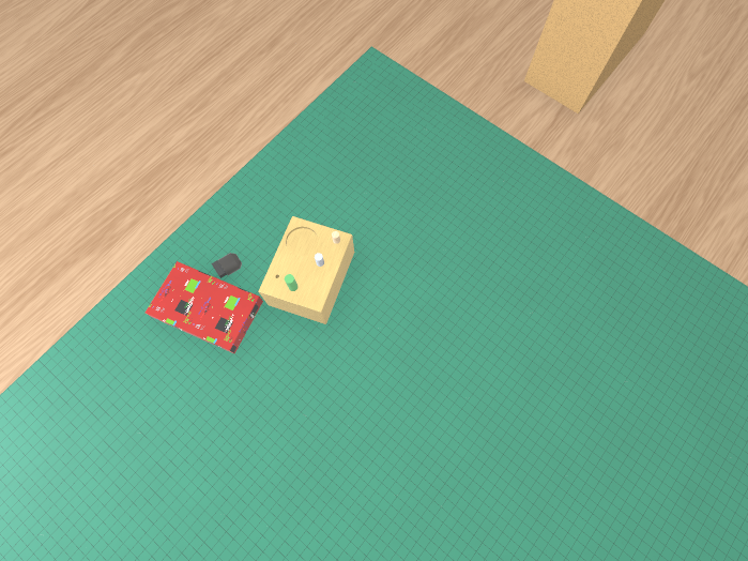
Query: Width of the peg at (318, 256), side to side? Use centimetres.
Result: 1.1 cm
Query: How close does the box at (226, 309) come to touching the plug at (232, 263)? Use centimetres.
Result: 0.5 cm
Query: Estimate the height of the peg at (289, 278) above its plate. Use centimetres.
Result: 3.1 cm
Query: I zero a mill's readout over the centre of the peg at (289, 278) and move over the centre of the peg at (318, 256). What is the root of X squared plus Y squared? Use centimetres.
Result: 4.9 cm
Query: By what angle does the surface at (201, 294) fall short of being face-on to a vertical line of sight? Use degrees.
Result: 0 deg
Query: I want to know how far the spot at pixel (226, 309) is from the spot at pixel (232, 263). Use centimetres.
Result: 7.1 cm
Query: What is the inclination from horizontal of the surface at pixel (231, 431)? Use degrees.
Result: 0 deg
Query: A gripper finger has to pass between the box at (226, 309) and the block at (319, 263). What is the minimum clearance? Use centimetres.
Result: 0.9 cm
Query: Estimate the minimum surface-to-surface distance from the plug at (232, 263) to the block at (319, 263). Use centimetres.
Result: 5.9 cm
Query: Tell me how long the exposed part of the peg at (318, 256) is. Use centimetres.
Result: 2.0 cm
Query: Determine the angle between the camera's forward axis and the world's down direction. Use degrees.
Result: 20 deg
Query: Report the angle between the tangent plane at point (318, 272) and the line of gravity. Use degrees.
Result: 90 deg
